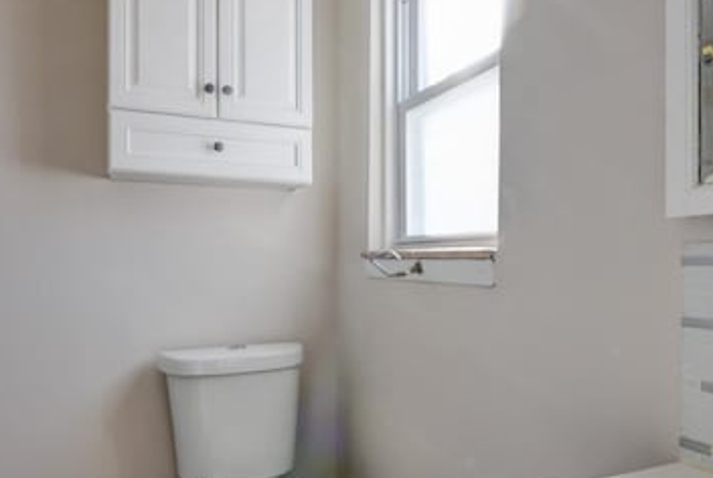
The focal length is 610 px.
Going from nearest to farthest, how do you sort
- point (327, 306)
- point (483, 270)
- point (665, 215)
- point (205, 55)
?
point (665, 215) < point (483, 270) < point (205, 55) < point (327, 306)

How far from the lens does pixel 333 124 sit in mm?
2267

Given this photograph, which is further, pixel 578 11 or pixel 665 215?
pixel 578 11

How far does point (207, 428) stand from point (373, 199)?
0.87m

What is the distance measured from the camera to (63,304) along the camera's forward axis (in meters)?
1.96

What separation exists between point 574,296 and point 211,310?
1.37m

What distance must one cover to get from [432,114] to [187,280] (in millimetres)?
976

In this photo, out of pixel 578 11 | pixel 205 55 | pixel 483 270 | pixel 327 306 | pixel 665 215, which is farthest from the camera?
pixel 327 306

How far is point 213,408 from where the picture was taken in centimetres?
191

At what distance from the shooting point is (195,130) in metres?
1.88

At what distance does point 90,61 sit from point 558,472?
181 centimetres

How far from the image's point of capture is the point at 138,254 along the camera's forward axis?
6.66 feet

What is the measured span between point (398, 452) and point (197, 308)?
83 cm

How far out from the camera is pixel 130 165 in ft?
5.96

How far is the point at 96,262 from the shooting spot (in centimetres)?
199

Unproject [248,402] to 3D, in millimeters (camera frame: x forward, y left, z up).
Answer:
(1946, 334, -508)

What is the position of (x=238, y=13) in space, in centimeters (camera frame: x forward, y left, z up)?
(193, 37, 71)

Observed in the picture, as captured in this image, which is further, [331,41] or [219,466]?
[331,41]

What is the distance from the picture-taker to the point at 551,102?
1.12m

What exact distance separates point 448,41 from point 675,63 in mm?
1032

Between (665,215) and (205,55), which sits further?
(205,55)

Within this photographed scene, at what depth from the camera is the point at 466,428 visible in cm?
138

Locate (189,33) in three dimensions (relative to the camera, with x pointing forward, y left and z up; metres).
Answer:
(1.87, 0.50, 0.62)
